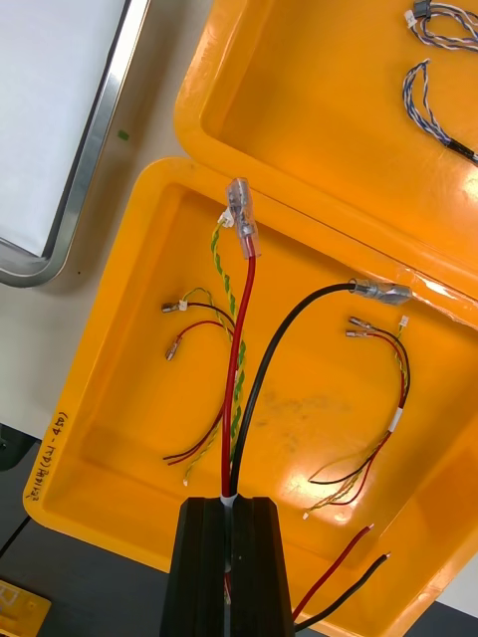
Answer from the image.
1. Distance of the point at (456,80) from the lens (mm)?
about 257 millimetres
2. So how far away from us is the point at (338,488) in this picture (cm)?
about 36.9 centimetres
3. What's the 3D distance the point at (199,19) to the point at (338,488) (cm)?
about 39.5 centimetres
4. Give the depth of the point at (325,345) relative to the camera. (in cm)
about 32.3 centimetres
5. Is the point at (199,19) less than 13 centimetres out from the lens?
nope
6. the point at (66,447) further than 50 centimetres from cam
nope
